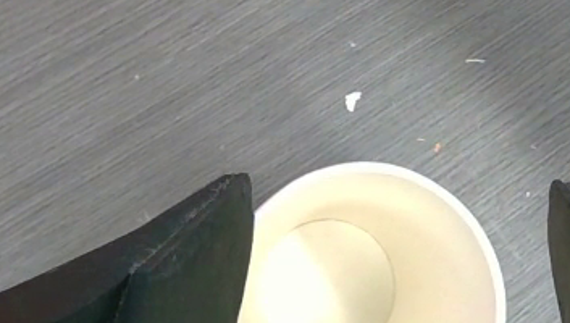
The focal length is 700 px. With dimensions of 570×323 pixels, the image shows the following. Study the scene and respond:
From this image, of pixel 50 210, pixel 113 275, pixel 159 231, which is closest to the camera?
pixel 113 275

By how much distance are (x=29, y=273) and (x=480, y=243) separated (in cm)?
19.4

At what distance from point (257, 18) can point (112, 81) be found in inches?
2.77

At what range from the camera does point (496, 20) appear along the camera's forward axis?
1.108ft

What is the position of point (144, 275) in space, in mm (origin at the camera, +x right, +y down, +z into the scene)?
(-18, 15, 97)

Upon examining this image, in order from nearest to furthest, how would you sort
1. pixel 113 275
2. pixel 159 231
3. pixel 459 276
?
pixel 113 275, pixel 159 231, pixel 459 276

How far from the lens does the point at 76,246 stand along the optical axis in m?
0.32

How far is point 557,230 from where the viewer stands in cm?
13.2

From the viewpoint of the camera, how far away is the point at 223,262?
0.429 feet

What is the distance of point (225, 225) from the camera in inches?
5.20

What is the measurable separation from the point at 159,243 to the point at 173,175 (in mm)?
211

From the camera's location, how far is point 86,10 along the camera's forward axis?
0.33 meters

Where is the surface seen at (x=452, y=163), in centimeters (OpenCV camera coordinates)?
(8.1, 0.1, 32.8)

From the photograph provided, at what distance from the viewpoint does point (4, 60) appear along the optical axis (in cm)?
32.4

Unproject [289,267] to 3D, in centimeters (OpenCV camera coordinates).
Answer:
(0.4, 4.5, 30.8)

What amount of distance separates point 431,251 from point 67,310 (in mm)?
168

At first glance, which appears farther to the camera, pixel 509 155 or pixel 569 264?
pixel 509 155

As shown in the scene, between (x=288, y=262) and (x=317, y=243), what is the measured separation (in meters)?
0.01

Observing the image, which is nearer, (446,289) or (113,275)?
(113,275)

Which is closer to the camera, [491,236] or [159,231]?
[159,231]

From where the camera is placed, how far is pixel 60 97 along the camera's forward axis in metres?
0.32

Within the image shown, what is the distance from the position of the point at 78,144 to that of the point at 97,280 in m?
0.23

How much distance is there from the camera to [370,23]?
334 millimetres
